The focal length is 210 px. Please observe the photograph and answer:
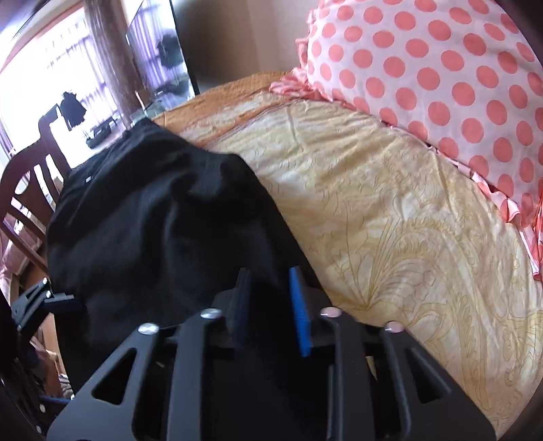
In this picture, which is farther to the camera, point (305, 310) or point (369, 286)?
point (369, 286)

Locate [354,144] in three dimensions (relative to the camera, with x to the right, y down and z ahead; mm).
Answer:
(90, -84, 205)

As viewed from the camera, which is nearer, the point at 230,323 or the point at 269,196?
the point at 230,323

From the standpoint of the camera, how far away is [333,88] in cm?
25.9

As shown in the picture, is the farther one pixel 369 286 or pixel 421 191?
pixel 421 191

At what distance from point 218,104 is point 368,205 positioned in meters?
0.321

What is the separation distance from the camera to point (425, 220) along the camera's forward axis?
14.0 cm

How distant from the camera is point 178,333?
0.223ft

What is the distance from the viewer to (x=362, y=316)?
111 millimetres

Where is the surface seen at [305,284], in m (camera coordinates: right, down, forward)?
(0.017, 0.032, 0.101)

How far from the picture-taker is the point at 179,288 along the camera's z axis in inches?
4.96

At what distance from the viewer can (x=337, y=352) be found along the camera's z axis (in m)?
0.055

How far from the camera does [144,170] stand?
20.2 cm

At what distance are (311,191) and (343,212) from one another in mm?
33

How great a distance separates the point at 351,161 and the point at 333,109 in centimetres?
12.8

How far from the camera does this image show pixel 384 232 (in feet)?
0.464

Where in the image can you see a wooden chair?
(24, 190)

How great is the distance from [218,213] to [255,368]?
0.106m
